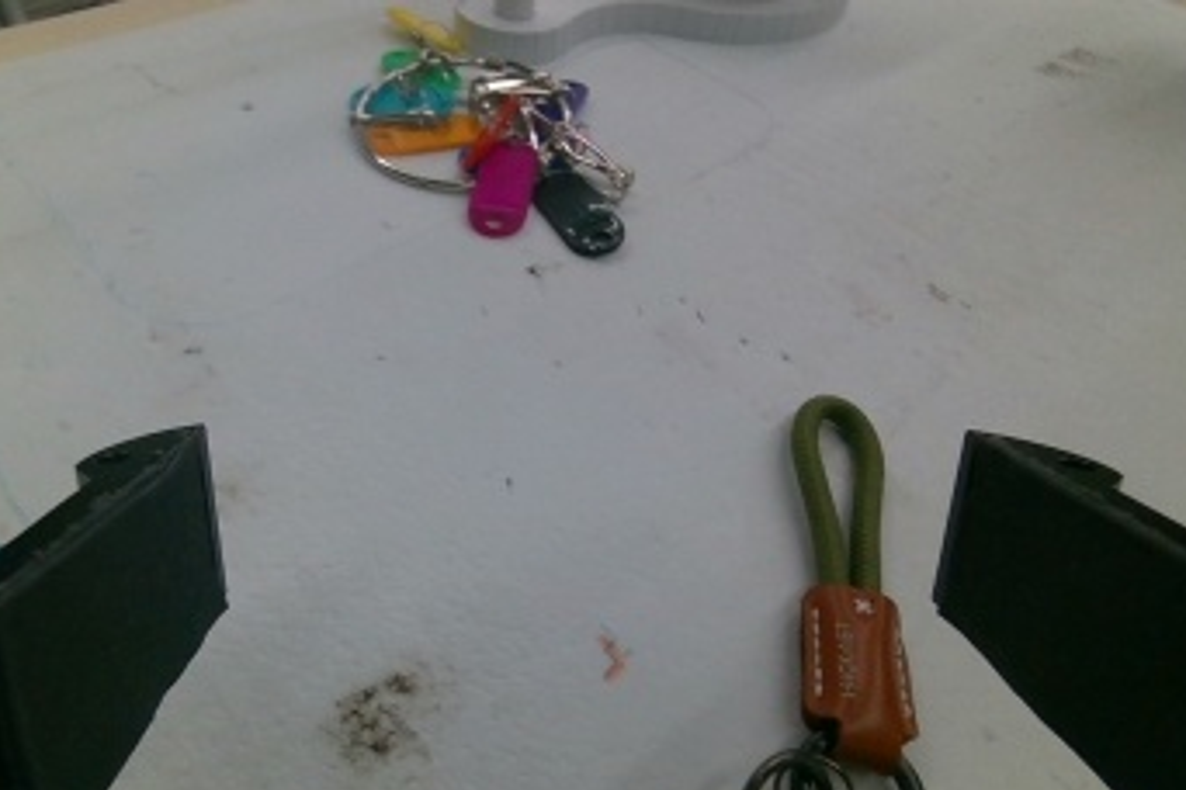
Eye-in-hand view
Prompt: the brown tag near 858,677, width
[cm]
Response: 2.2

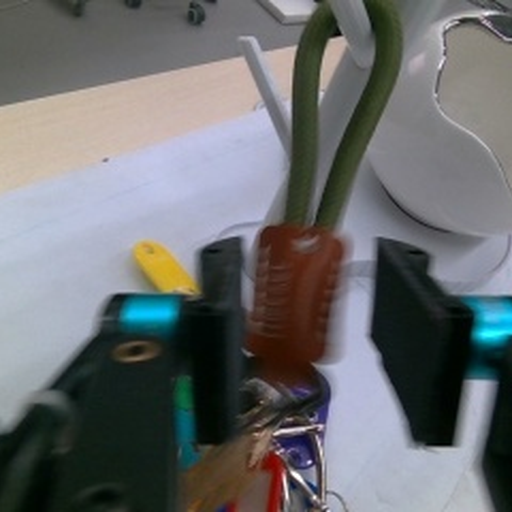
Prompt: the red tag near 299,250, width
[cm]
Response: 1.7

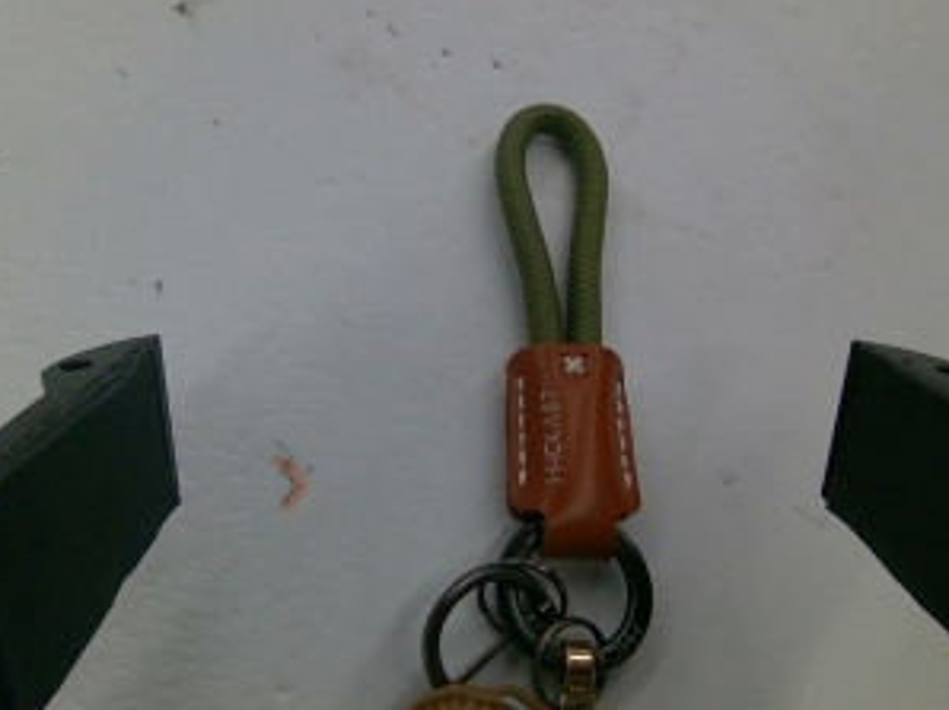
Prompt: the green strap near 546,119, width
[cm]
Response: 2.2

